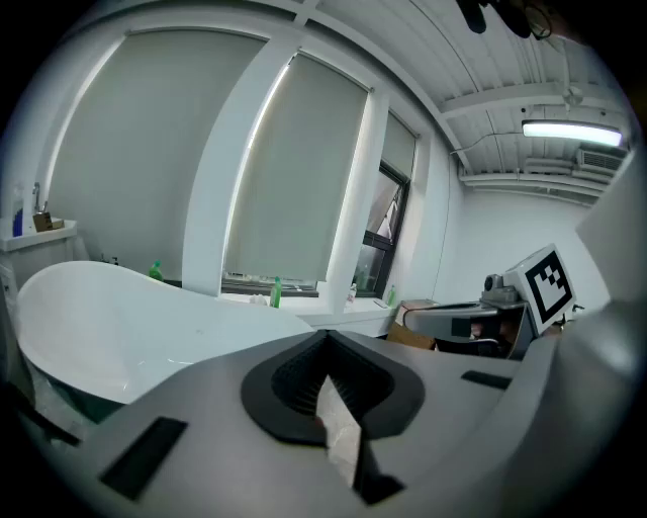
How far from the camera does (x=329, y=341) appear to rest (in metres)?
0.098

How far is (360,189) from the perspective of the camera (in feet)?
3.443

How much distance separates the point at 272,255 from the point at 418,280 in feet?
5.303

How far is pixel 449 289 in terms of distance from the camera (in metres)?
2.277

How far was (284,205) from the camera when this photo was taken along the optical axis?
97.5cm

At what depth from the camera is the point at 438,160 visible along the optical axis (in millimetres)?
1438

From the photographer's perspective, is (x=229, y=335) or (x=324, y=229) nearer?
(x=229, y=335)

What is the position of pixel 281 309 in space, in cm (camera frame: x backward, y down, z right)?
(-101.6, 36.6, -30.0)

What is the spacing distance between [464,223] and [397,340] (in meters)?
2.386

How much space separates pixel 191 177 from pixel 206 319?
2.628ft

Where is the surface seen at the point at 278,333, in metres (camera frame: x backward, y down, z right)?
(-0.807, 0.442, -0.265)

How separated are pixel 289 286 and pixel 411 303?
1286 mm

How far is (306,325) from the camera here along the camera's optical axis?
751mm

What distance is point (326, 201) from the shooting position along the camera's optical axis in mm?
1103

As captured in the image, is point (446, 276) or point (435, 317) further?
point (446, 276)

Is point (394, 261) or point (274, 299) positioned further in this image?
point (394, 261)

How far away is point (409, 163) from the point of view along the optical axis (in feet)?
4.826

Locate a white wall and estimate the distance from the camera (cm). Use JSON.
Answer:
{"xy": [209, 202], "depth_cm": 64.1}
